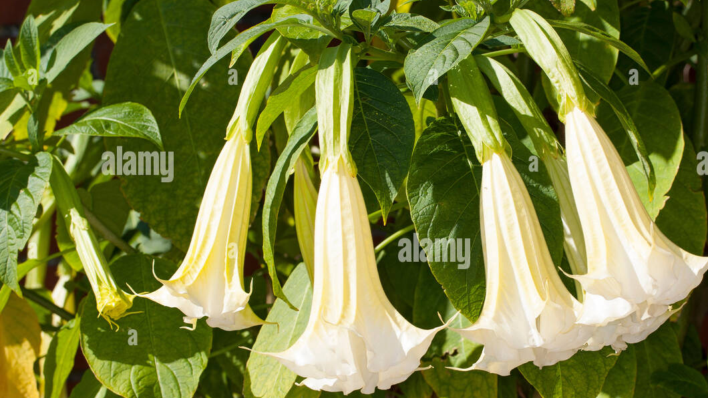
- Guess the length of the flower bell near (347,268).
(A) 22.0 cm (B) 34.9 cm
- A
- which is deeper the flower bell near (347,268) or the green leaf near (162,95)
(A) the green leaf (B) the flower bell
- A
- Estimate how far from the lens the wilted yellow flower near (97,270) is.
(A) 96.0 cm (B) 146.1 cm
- A
